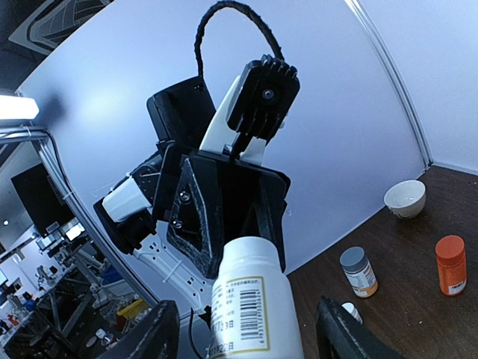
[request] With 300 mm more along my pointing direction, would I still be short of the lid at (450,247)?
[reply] no
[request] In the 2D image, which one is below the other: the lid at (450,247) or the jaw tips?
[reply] the jaw tips
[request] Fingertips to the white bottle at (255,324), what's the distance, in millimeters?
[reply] ~20 mm
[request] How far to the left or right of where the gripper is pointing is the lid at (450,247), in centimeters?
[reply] 32.9 cm to the right
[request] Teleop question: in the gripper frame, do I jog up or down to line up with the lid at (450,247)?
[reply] down
